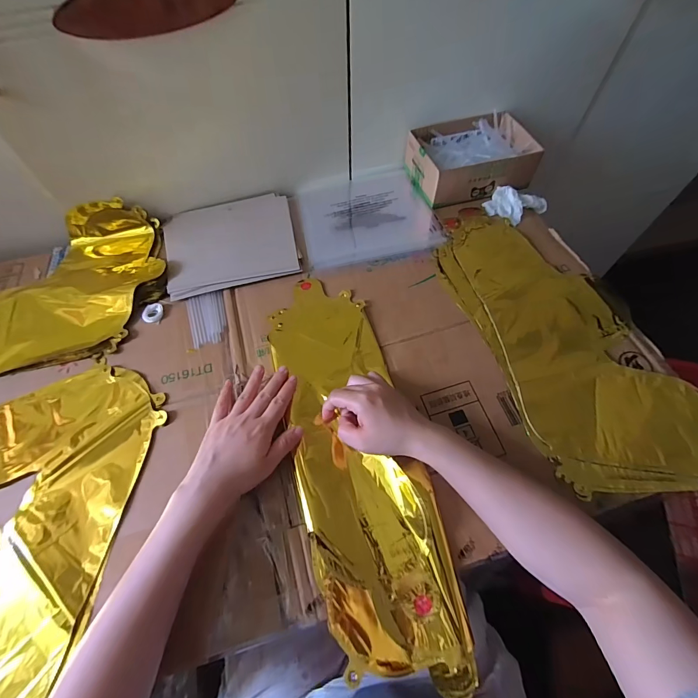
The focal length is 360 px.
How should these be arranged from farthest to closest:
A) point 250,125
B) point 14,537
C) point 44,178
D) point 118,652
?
point 250,125 → point 44,178 → point 14,537 → point 118,652

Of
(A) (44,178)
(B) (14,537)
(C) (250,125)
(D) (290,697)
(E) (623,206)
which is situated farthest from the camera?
(E) (623,206)

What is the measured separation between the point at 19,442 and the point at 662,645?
0.636 meters

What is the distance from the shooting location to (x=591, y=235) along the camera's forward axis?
115.9 centimetres

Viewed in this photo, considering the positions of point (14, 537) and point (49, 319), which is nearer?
point (14, 537)

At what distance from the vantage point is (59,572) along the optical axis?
364 millimetres

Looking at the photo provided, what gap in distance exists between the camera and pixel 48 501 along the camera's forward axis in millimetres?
395

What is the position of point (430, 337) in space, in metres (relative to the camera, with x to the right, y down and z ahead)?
(0.105, -0.017, 0.477)

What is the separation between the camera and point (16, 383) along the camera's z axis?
46.2 cm

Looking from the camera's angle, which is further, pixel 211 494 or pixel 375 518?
pixel 375 518

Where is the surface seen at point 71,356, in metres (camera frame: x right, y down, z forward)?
(-0.370, 0.008, 0.475)

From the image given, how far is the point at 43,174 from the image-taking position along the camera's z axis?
1.587ft

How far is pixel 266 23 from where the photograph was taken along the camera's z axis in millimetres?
548

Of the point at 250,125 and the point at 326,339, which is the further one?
the point at 250,125

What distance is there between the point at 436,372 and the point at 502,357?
0.293ft

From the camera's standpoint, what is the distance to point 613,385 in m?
0.452

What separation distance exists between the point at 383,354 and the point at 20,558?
433 millimetres

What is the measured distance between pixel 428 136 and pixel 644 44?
734mm

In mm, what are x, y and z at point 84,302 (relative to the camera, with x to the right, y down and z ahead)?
(-377, -69, 502)

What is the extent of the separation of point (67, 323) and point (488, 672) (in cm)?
69.9

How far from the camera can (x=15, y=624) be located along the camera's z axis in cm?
35.6

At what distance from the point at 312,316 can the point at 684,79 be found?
3.620ft

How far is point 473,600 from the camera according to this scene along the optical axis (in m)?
0.561
